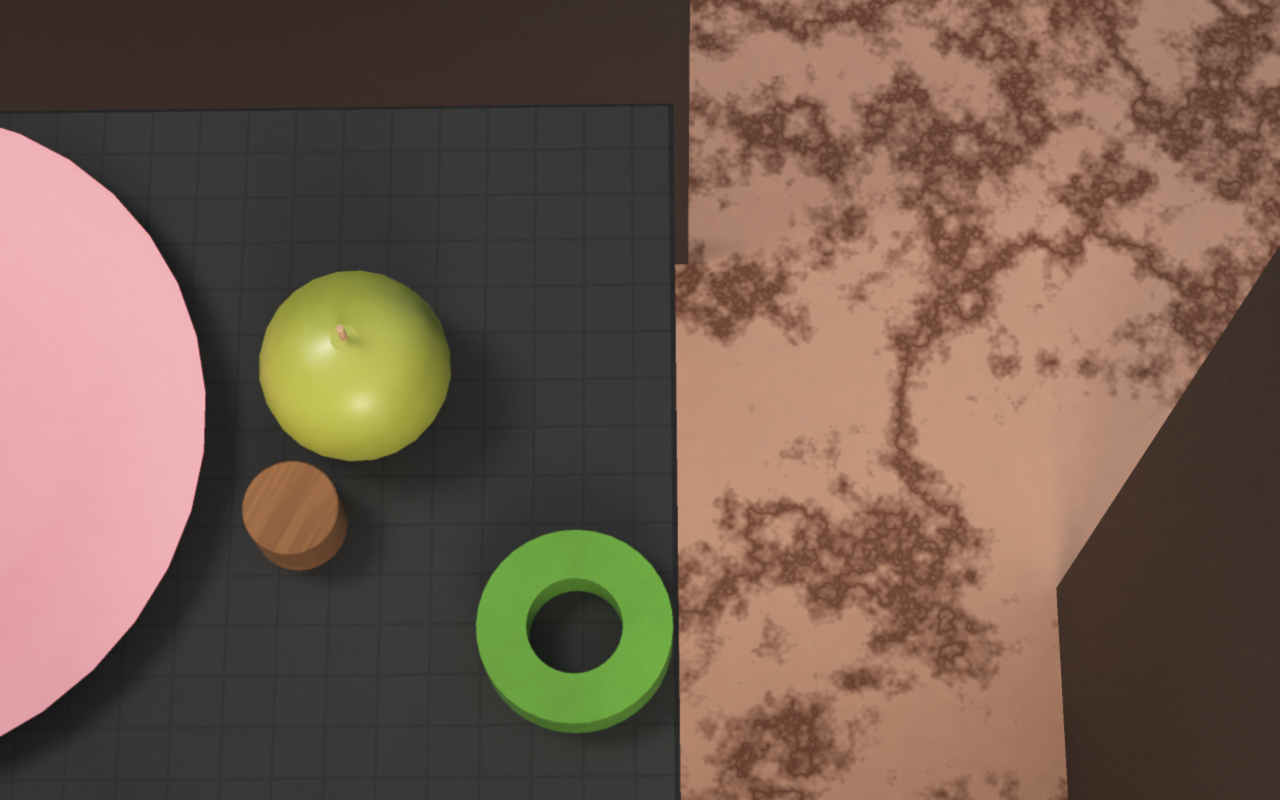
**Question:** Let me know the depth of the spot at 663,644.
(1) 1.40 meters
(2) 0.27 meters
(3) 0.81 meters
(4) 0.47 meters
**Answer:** (3) 0.81 meters

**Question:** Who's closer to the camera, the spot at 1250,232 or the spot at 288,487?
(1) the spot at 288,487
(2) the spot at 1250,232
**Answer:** (1) the spot at 288,487

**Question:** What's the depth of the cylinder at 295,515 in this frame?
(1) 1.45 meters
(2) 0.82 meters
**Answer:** (2) 0.82 meters

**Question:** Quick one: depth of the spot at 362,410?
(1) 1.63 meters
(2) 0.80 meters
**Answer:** (2) 0.80 meters

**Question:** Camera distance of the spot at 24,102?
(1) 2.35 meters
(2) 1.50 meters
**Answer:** (2) 1.50 meters

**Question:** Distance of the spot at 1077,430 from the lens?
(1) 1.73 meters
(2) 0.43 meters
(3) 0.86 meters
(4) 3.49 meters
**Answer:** (1) 1.73 meters

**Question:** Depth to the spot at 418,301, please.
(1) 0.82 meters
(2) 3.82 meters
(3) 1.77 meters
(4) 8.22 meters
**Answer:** (1) 0.82 meters

